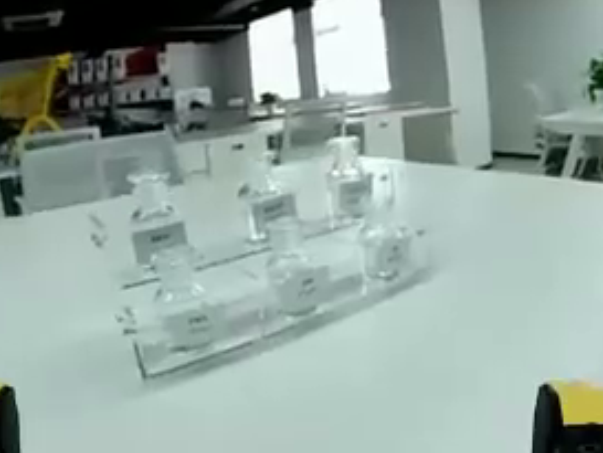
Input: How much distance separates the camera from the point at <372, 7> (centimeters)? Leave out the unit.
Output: 521.8
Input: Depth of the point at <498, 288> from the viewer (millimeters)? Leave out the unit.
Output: 464
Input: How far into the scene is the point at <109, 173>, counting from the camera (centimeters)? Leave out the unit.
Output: 119.0
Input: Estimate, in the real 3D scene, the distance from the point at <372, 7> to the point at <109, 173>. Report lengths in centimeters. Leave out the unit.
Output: 494.9
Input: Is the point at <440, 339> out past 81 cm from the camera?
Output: No.
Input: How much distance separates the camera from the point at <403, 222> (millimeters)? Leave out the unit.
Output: 744
